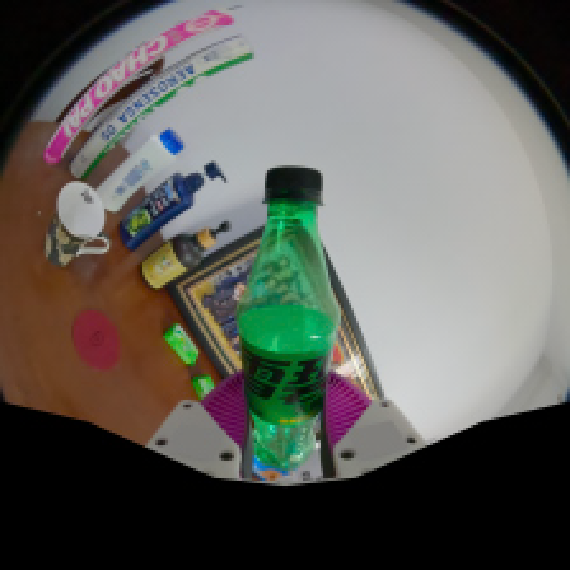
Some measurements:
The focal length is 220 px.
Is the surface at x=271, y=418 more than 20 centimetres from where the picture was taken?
no
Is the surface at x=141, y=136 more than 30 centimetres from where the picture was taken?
yes
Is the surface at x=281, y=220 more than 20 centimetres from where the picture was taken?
no
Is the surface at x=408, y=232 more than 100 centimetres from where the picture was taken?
no
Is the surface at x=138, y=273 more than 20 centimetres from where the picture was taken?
yes
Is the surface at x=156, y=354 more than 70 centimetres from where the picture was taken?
no
